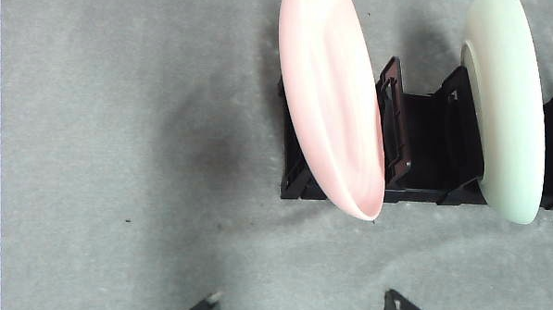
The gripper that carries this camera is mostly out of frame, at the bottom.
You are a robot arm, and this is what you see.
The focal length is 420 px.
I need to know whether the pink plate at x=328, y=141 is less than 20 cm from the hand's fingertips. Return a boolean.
True

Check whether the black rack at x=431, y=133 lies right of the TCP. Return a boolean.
True

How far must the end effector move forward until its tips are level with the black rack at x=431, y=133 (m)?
Approximately 0.33 m.

